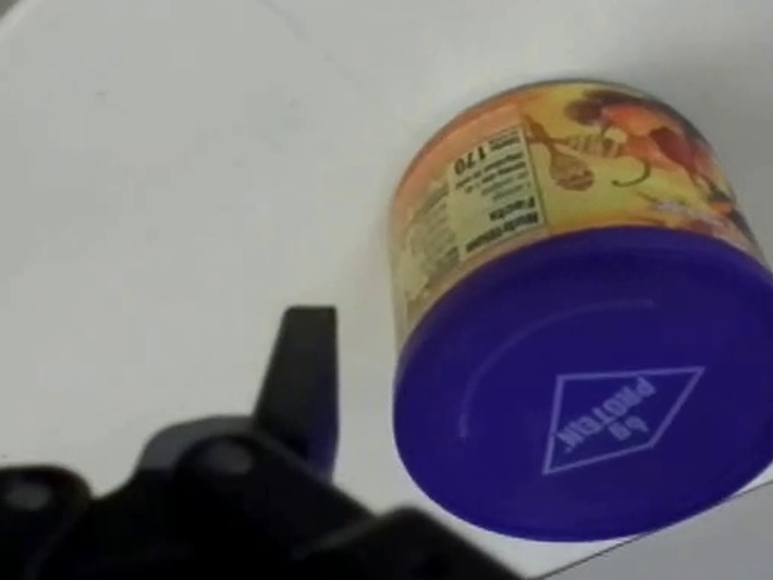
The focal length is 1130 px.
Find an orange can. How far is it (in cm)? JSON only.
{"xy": [601, 305], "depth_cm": 21.8}
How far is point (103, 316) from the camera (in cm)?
29.0
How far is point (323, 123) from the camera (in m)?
0.258
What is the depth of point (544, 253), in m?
0.213
